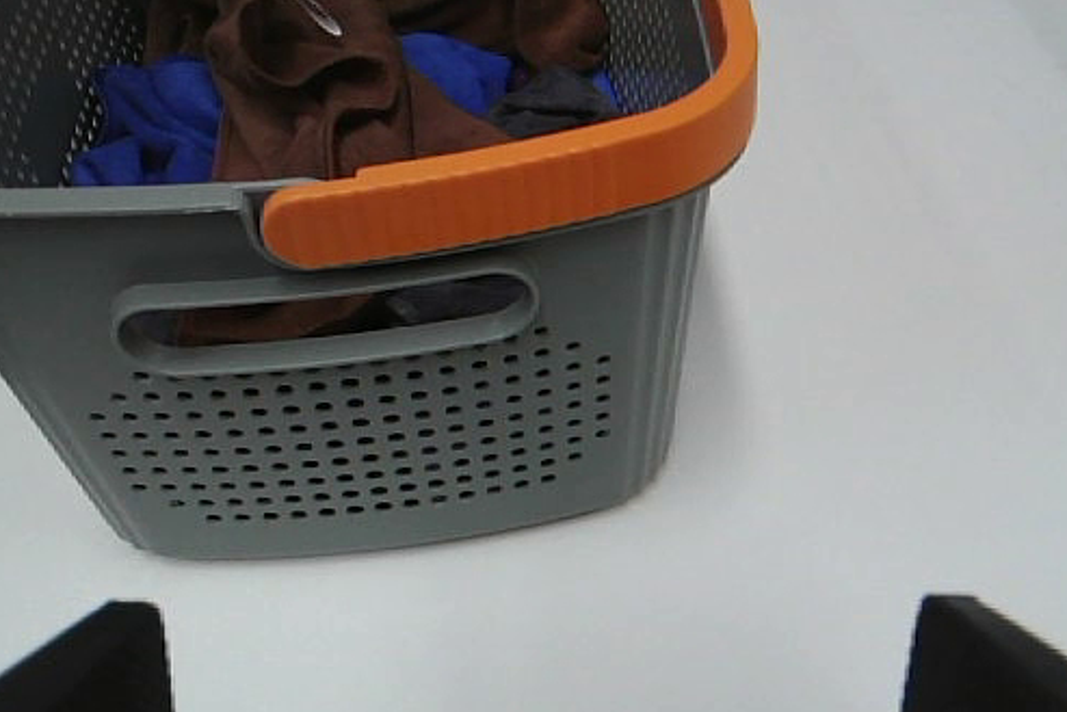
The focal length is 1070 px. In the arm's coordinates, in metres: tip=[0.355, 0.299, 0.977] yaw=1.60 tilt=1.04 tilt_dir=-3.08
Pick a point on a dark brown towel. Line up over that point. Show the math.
Dark brown towel: at (336, 53)
Where the gripper would land: below the picture
Offset right in the picture: about -0.087 m
Offset up in the picture: about 0.337 m
Picture right, in the arm's axes = (cos(yaw), sin(yaw)) = (cos(1.60), sin(1.60)) = (-0.029, 1.000)
Picture up, in the arm's axes = (-sin(yaw), cos(yaw)) = (-1.000, -0.029)
Move = offset right * picture right + offset up * picture up = -0.087 * (-0.029, 1.000) + 0.337 * (-1.000, -0.029) = (-0.334, -0.097) m
Goal = tip + move = (0.355, 0.299) + (-0.334, -0.097) = (0.021, 0.202) m
Length of the move = sqrt((-0.334)^2 + (-0.097)^2) = 0.348 m
Lined up already (within 0.02 m)? 0.348 >= 0.02, so no
